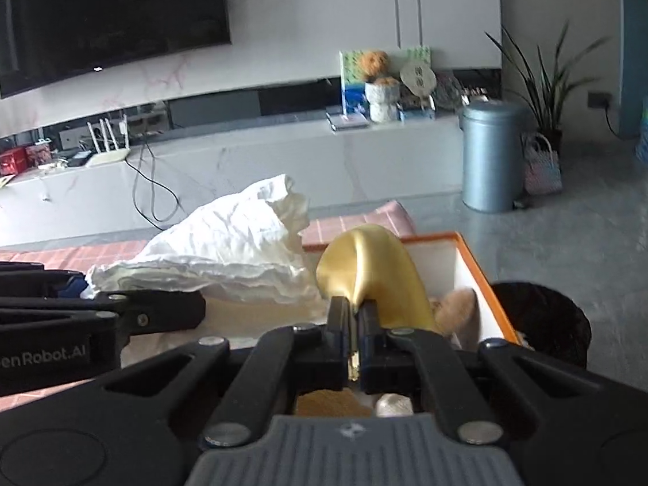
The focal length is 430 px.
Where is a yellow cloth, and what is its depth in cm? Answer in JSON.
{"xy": [366, 265], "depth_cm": 15.2}
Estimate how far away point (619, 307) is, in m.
0.994
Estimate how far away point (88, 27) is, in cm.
140.0
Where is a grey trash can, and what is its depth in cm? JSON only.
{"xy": [494, 125], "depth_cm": 142.9}
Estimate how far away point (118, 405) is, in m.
0.061
